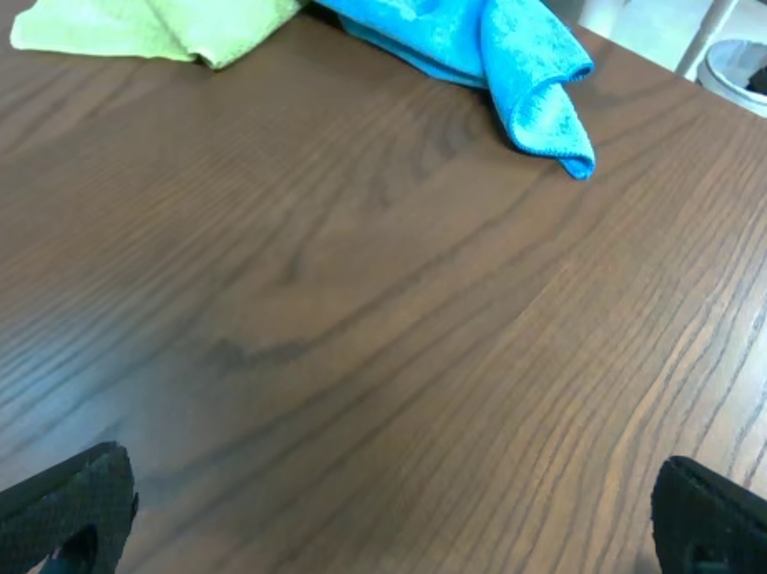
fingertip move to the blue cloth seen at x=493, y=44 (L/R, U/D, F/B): Right: 6.3 centimetres / up: 7.6 centimetres / forward: 31.1 centimetres
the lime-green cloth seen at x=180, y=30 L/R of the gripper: Left
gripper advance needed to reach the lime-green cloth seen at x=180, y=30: 32.6 centimetres
